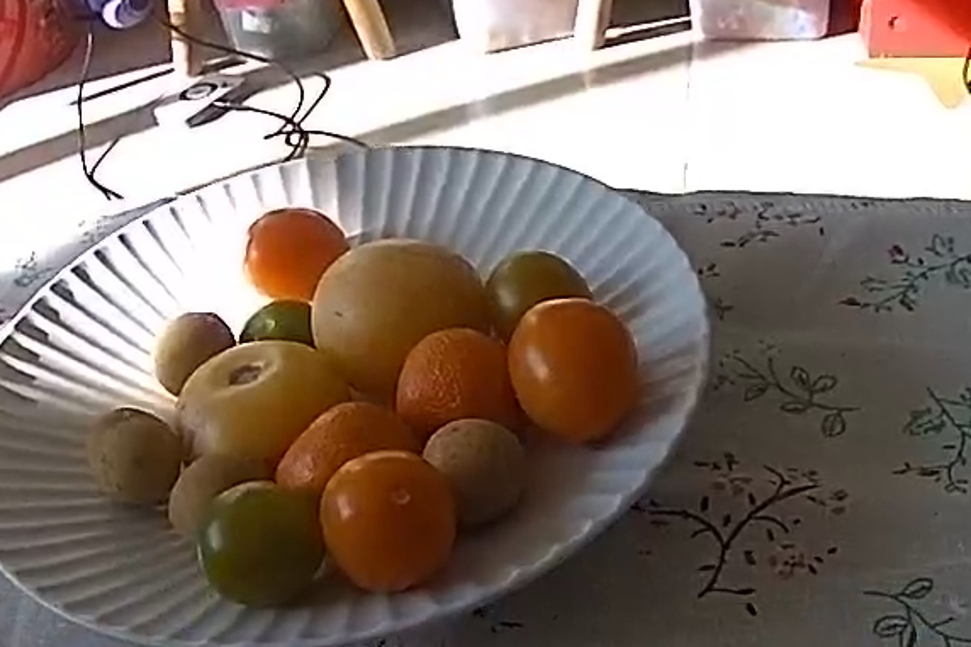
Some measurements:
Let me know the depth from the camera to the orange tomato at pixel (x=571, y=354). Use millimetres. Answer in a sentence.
The orange tomato at pixel (x=571, y=354) sits about 303 millimeters away.
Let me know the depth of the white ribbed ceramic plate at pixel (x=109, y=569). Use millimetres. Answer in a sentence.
The white ribbed ceramic plate at pixel (x=109, y=569) sits about 286 millimeters away.
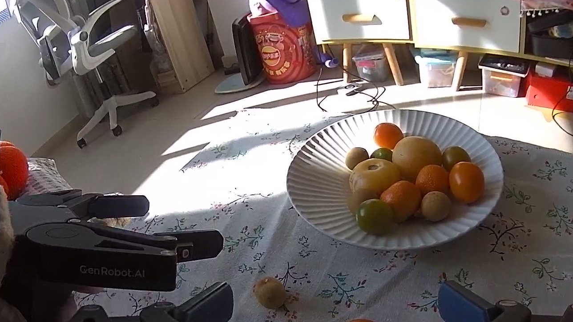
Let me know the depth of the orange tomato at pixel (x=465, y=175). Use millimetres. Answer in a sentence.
The orange tomato at pixel (x=465, y=175) sits about 265 millimeters away.
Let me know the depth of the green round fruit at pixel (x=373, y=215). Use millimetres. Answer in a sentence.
The green round fruit at pixel (x=373, y=215) sits about 255 millimeters away.
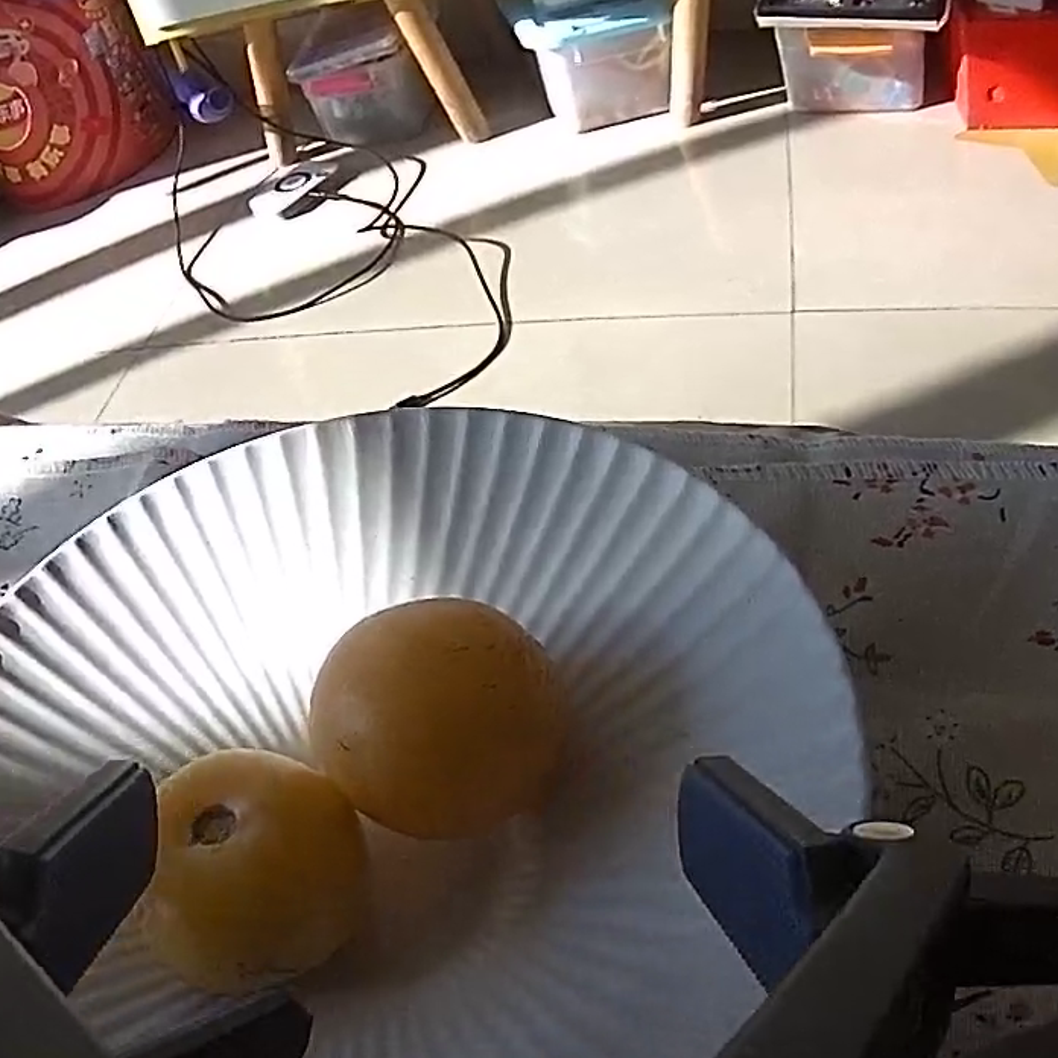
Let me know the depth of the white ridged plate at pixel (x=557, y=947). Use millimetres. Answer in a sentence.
The white ridged plate at pixel (x=557, y=947) sits about 201 millimeters away.
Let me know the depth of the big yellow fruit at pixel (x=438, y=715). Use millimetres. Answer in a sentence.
The big yellow fruit at pixel (x=438, y=715) sits about 207 millimeters away.
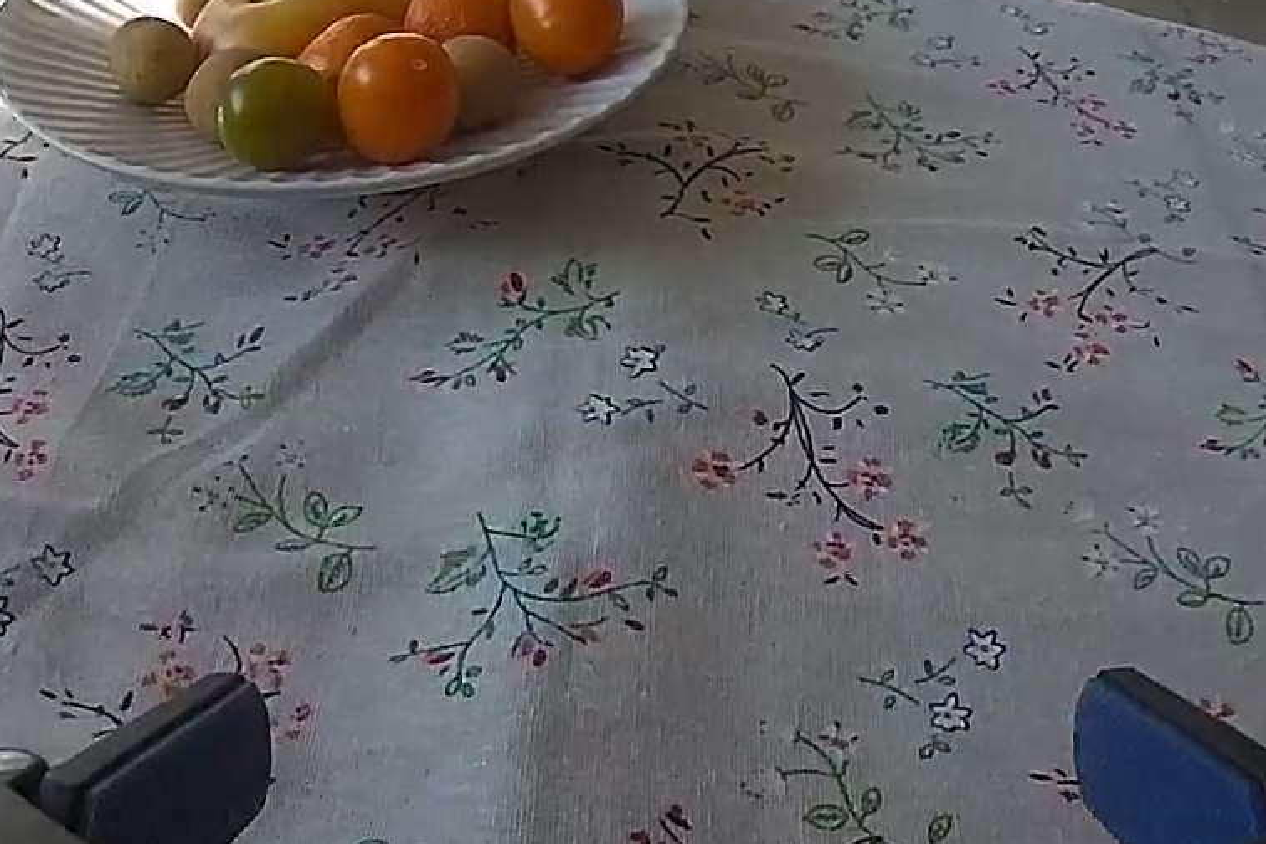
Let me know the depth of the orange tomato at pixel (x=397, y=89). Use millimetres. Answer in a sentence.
The orange tomato at pixel (x=397, y=89) sits about 283 millimeters away.
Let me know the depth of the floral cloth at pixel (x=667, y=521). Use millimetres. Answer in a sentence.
The floral cloth at pixel (x=667, y=521) sits about 260 millimeters away.
